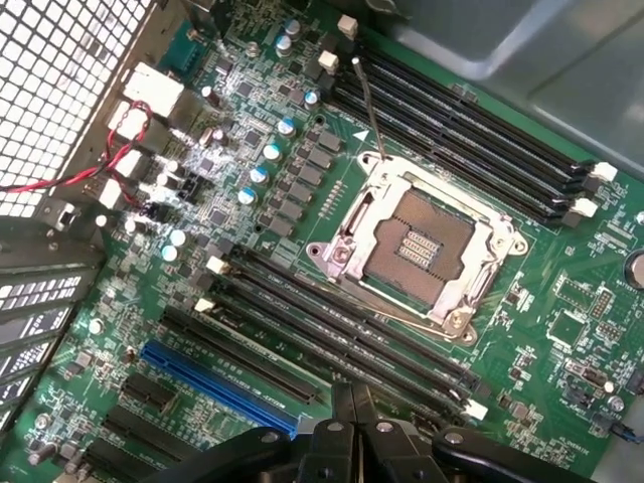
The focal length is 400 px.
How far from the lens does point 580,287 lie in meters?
0.213

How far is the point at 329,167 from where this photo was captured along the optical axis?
0.213 m

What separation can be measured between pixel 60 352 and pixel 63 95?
13.7cm

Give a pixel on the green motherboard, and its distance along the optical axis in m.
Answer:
(565, 332), 0.213 m

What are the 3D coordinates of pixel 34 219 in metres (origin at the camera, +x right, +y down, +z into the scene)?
(-0.130, -0.012, 0.178)

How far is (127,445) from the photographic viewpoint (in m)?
0.213

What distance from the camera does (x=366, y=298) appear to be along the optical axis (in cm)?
21.2

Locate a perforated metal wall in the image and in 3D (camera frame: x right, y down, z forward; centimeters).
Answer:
[60,82], at (-10.0, -6.3, 15.1)

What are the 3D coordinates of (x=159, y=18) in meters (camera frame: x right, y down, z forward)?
(-0.075, -0.106, 0.183)

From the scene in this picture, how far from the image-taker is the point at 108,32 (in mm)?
161

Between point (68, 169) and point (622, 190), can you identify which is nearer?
point (68, 169)

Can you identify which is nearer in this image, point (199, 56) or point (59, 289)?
point (59, 289)

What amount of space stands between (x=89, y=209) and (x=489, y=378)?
23.2cm

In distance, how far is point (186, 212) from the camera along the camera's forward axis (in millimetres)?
213

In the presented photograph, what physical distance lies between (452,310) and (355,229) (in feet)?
0.217

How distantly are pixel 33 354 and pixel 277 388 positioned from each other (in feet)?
0.411

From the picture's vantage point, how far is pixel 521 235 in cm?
21.3

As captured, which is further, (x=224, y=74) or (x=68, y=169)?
(x=224, y=74)

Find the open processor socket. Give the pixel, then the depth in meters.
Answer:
[424, 252], 0.212 meters

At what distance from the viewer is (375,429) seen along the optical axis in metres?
0.108
